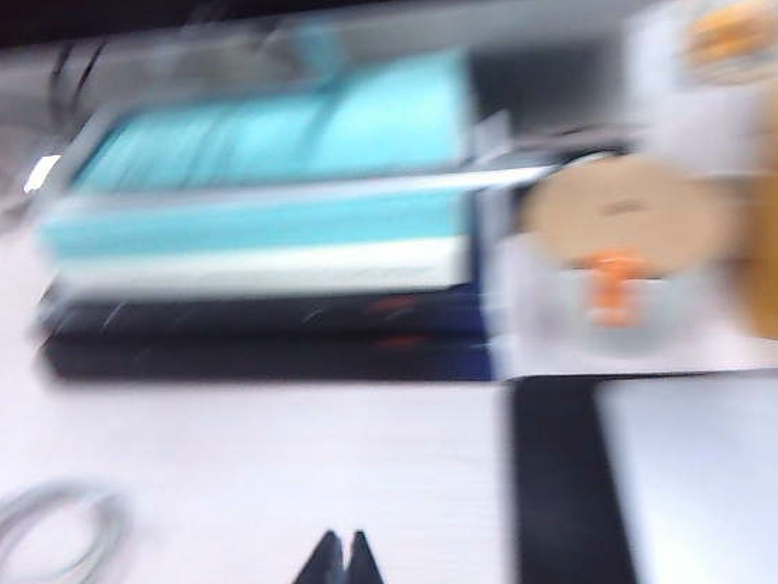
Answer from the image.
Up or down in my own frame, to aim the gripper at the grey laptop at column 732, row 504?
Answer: To aim directly at the grey laptop at column 732, row 504, the end effector must shift, in its own frame, down.
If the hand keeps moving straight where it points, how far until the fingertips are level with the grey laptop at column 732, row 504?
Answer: Moving straight along its axis, the tool tip reaches the level of the grey laptop at column 732, row 504 after 12.9 centimetres.
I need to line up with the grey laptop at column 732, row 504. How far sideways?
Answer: The side offset from the fingertips to the grey laptop at column 732, row 504 works out to 14.5 centimetres right.
